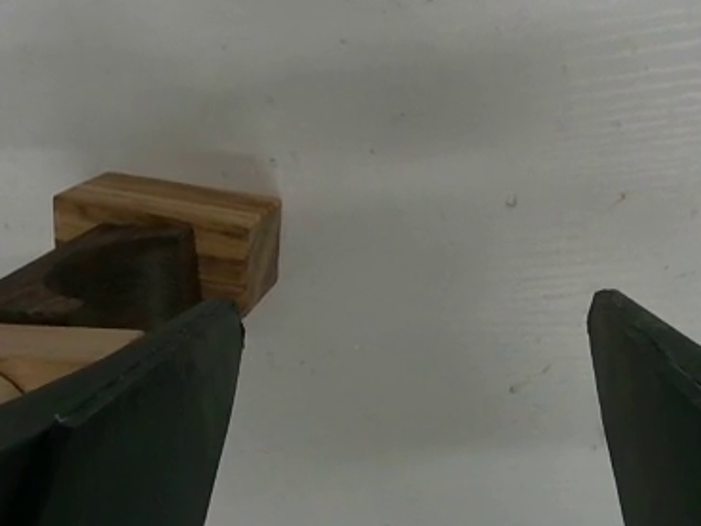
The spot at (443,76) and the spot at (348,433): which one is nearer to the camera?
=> The spot at (443,76).
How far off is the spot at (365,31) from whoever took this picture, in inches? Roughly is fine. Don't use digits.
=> Eight inches.
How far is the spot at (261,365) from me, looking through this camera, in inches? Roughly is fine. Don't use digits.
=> Ten inches.
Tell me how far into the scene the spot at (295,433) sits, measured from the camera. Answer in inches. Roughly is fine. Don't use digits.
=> Eleven inches.
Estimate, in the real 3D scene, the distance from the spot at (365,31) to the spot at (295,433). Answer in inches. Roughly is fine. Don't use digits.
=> Six inches.
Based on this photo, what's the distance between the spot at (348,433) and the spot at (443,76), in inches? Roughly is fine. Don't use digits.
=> Five inches.
